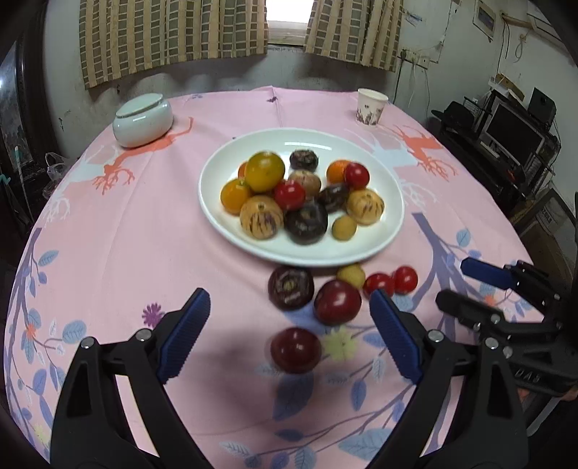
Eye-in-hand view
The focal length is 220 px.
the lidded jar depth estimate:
12.5 inches
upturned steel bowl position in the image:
upturned steel bowl not visible
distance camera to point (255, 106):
18.3 inches
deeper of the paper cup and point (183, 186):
the paper cup
